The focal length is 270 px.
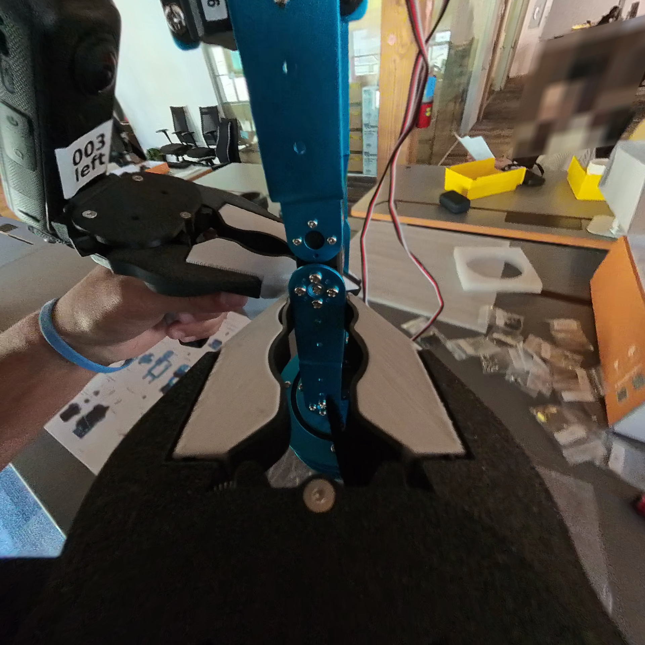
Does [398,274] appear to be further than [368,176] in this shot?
No

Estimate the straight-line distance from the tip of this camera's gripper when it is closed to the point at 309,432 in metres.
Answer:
0.10

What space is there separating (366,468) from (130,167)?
3181mm

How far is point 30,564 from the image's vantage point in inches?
10.86

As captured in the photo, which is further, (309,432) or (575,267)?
(575,267)

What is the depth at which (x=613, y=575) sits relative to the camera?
0.712 feet

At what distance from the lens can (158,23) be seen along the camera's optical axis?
4107 millimetres

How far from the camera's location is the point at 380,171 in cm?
252.6

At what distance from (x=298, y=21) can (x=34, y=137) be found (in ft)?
0.40

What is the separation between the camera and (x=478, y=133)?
4.86 m

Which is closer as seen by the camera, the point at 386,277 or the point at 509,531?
the point at 509,531

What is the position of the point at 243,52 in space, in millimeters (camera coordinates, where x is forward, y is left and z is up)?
(65, 19, 65)

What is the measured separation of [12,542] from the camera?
4.009 ft

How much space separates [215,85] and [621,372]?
5.96 metres

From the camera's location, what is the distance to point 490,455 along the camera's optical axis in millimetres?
62

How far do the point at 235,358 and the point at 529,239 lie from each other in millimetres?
1403

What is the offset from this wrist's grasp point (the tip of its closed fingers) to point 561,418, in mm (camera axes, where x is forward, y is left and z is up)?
(152, -270, -123)

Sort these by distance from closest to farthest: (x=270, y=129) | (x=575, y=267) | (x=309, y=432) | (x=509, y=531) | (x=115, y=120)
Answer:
(x=509, y=531), (x=270, y=129), (x=309, y=432), (x=575, y=267), (x=115, y=120)

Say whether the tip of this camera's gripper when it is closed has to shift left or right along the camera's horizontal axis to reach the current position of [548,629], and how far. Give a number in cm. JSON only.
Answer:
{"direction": "right", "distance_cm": 3.2}

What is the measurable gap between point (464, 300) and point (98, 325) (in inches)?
18.62

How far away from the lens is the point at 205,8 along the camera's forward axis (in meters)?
0.08

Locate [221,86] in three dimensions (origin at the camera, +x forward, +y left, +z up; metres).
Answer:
(4.337, 1.623, 3.782)

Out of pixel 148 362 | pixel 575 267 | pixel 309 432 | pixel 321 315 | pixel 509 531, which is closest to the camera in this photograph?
pixel 509 531

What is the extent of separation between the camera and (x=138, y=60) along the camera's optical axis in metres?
4.68

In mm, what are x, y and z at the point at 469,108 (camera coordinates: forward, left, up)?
(4688, -2546, 3716)

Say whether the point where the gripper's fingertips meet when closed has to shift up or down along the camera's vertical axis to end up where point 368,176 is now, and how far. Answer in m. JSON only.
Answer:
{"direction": "up", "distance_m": 2.216}

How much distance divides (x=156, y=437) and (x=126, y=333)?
152 mm
